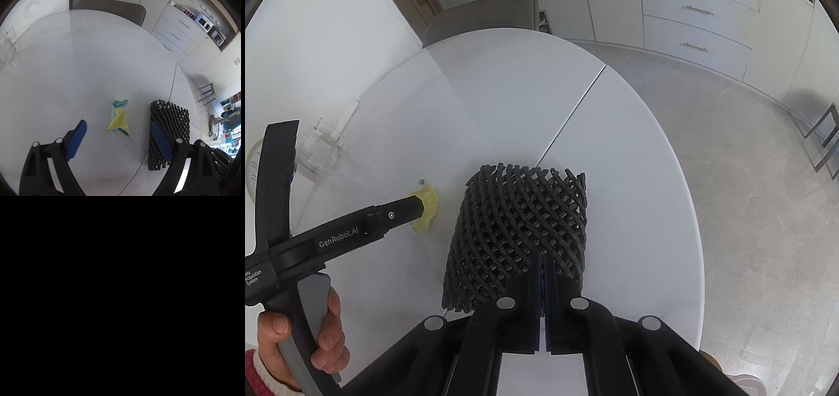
* **the spot at pixel column 187, row 48 range from camera:** 1141 millimetres.
* **sensor-to-white round table seen at column 68, row 68 distance:** 188 millimetres.
* **the spot at pixel column 146, row 53 observed depth:** 263 millimetres.
* **camera-to-spot at pixel column 95, row 80 distance:** 192 millimetres.
